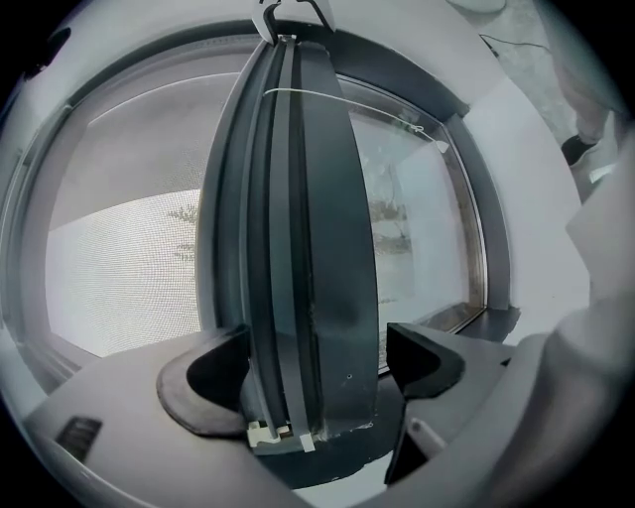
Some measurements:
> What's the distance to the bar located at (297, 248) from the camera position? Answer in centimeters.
About 8.8 cm.
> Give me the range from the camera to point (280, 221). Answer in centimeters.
About 8.9 cm.
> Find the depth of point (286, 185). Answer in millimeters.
About 93 mm.
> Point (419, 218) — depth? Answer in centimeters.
About 32.4 cm.
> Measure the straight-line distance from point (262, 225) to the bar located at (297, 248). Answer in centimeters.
About 2.6 cm.
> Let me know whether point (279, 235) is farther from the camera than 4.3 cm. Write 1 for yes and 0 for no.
1
